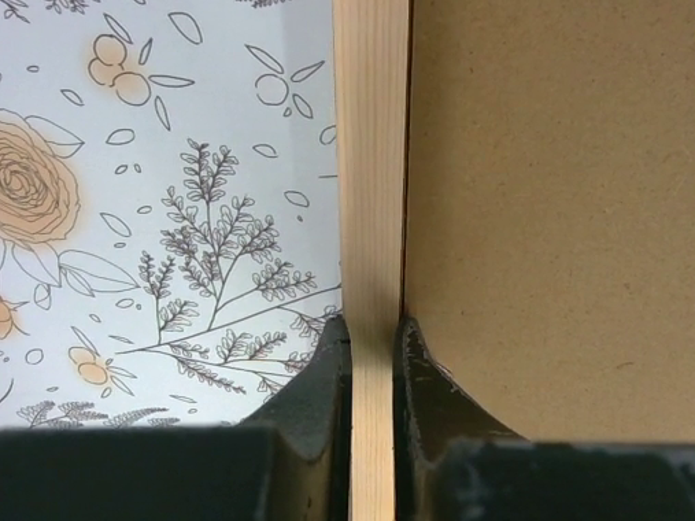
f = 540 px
Taking depth into account, what's the distance between the point at (557, 225) and the point at (15, 355)? Measure in centimeters. Return JSON.

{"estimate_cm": 18.9}

i need the depth for the point at (343, 44)
Measure in centimeters. Return JSON.

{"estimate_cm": 11.0}

So how far away from us is the point at (150, 318) in this picture? Measure in centimeters. Return JSON.

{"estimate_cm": 18.0}

Quick check: how far is the point at (569, 93) from the point at (84, 335)? Measure in centimeters. Return JSON.

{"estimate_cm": 16.9}

